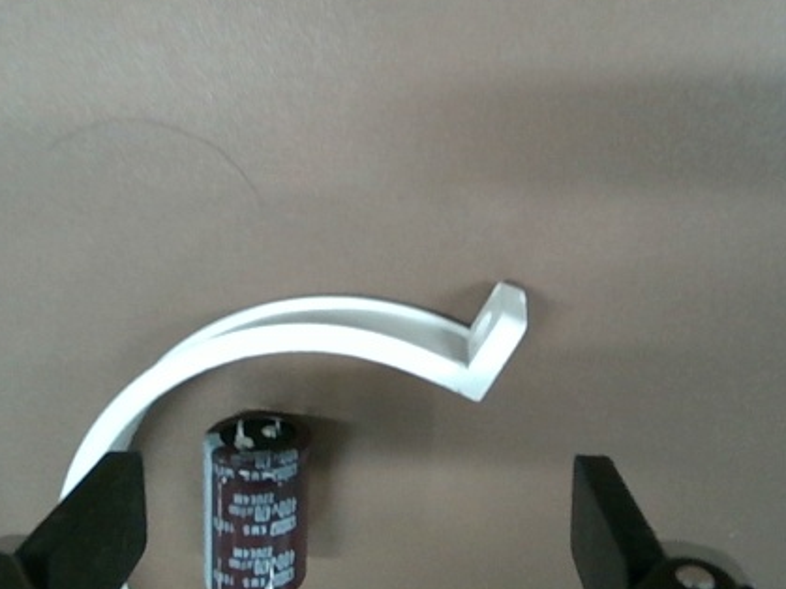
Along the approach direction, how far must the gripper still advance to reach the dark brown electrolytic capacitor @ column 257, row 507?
3.3 cm
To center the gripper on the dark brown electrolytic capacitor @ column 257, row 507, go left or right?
Left
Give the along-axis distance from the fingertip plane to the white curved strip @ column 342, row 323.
3.3 cm
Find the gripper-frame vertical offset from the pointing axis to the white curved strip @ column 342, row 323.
3.2 cm up
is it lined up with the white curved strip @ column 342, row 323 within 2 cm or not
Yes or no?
No
